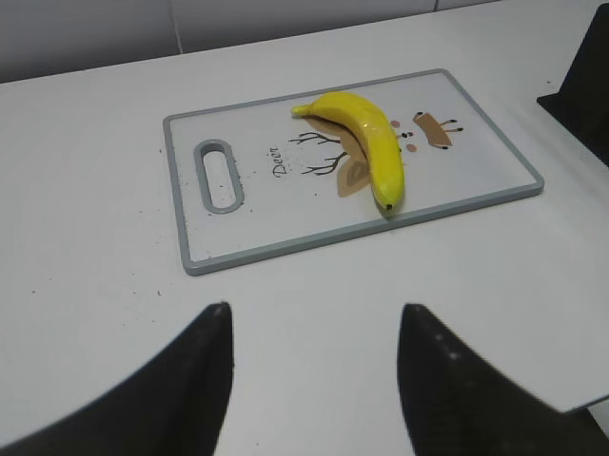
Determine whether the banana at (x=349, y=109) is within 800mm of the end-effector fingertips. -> yes
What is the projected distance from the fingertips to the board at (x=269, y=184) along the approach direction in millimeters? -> 355mm
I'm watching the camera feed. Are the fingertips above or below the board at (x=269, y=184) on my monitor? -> below
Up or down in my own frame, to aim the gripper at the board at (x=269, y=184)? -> down
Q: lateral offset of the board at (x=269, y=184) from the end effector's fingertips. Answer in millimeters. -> left by 43mm
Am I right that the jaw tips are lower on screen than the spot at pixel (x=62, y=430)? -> no
